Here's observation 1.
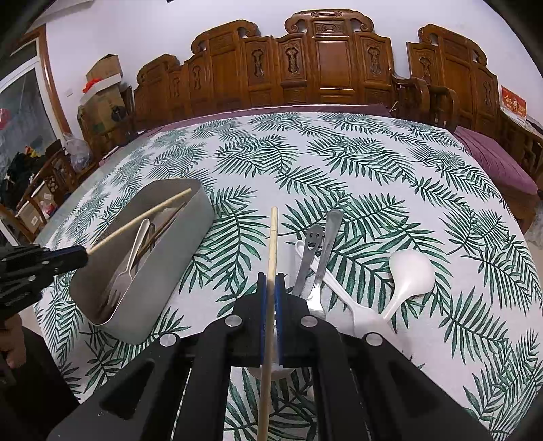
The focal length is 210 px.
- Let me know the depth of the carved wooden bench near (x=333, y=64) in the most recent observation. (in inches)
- 34.5 inches
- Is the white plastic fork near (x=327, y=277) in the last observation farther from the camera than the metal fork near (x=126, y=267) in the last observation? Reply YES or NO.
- NO
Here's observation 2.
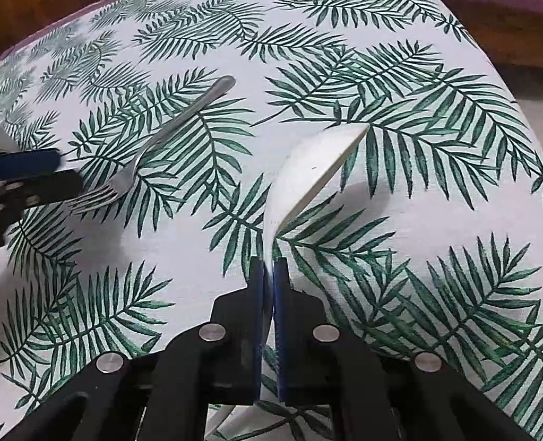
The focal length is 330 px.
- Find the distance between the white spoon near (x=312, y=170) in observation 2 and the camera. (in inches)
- 5.1 inches
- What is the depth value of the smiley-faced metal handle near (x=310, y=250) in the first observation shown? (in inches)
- 8.2 inches
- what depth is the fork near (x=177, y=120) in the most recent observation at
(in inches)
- 10.1 inches
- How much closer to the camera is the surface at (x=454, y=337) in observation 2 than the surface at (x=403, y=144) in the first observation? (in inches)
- 8.5 inches
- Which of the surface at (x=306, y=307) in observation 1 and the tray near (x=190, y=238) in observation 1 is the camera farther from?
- the tray near (x=190, y=238) in observation 1
